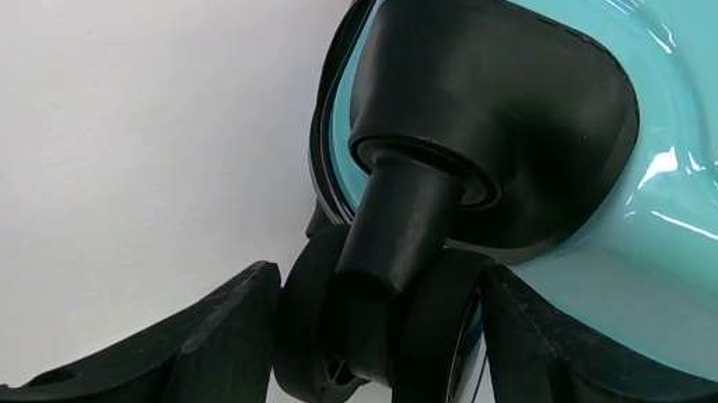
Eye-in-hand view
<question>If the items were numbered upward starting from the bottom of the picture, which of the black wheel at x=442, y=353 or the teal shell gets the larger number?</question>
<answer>the teal shell</answer>
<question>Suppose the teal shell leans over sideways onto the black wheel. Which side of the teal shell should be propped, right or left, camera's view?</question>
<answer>left</answer>
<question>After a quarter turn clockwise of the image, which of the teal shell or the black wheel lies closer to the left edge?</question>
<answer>the black wheel</answer>
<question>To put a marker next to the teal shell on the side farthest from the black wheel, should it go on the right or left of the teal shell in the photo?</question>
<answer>right</answer>
